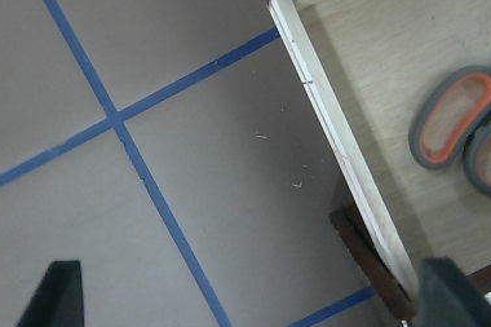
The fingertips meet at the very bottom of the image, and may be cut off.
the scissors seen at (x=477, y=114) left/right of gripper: Right
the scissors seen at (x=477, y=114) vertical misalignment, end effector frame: 1 inch up
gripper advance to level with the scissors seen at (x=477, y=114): 9 inches
